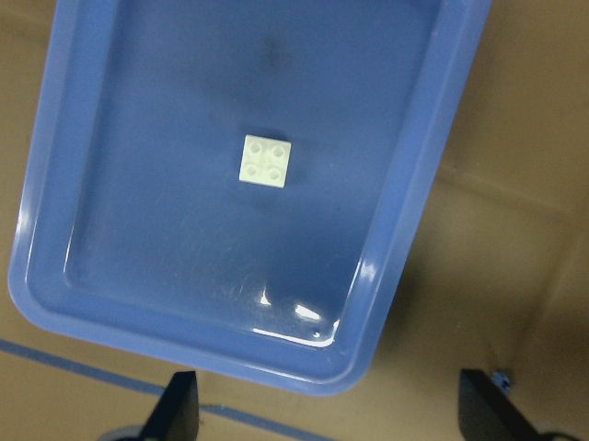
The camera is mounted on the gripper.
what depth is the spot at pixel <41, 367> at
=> About 13.7 inches.
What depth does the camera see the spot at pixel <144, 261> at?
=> About 13.1 inches.
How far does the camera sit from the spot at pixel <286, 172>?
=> About 12.7 inches.
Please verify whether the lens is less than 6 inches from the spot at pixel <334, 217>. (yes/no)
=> No.
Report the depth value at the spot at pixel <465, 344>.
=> About 13.8 inches.
